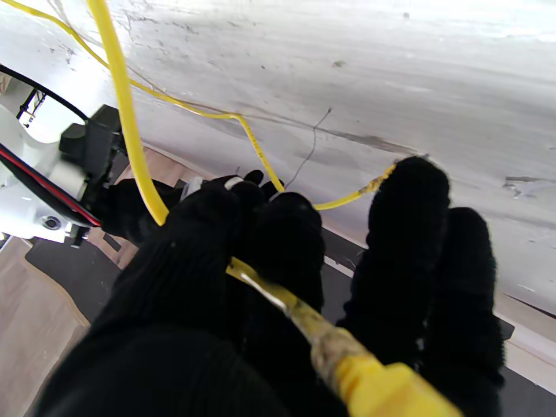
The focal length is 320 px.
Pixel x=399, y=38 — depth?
About 13.3 cm
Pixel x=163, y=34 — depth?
About 22.4 cm
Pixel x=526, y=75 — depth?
About 12.2 cm
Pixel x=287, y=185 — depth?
About 48.4 cm
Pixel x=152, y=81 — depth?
About 33.2 cm
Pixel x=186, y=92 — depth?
About 31.2 cm
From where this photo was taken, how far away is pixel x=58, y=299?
About 88.6 cm
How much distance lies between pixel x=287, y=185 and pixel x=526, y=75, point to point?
About 37.1 cm
